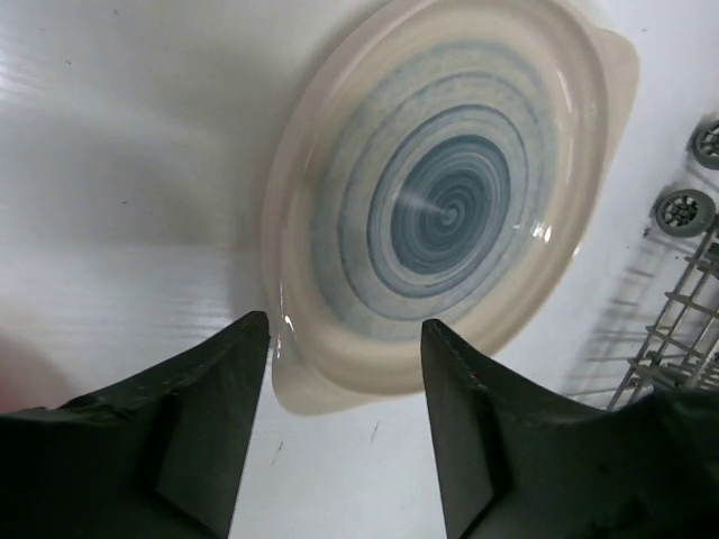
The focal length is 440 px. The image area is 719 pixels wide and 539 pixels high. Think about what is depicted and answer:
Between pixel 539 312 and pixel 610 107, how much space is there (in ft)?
0.451

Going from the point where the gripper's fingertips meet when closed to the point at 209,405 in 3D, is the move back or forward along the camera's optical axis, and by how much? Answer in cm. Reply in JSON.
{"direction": "back", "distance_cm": 5.5}

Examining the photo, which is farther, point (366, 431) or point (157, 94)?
point (366, 431)

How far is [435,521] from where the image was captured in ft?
1.215

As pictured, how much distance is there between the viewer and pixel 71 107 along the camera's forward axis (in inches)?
4.75

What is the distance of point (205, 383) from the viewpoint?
9.1 cm

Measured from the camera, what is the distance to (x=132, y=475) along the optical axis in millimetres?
63

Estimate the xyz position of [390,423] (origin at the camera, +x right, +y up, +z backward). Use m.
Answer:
(0.019, -0.093, -0.272)

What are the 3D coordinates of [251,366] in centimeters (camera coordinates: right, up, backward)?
(-3.2, -2.7, -12.9)

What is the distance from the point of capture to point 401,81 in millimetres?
171

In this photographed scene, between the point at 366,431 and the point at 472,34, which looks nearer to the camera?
the point at 472,34

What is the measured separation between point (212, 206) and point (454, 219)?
119 mm

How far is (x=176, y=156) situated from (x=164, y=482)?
102mm

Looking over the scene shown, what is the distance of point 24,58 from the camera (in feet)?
0.365

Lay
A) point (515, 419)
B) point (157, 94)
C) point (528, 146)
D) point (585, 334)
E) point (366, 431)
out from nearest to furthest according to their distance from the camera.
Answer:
1. point (515, 419)
2. point (157, 94)
3. point (528, 146)
4. point (366, 431)
5. point (585, 334)

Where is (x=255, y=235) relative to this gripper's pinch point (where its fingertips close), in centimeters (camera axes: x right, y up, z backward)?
(-3.3, 3.1, -1.8)

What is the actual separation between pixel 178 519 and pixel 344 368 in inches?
5.86

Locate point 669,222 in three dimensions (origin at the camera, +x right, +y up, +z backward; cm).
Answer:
(23.0, 3.8, -32.4)

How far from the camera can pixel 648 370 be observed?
0.328 meters

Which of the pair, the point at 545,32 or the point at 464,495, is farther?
the point at 545,32

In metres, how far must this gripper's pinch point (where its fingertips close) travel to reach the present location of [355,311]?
0.064

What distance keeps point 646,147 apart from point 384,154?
0.688 ft

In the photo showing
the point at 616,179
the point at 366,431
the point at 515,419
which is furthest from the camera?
the point at 616,179

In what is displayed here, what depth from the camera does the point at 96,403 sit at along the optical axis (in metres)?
0.071

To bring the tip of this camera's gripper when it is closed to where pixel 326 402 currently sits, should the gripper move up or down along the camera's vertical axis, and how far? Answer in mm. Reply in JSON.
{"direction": "down", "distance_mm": 51}

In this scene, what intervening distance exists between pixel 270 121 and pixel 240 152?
0.048 ft

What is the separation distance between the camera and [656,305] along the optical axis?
16.50 inches
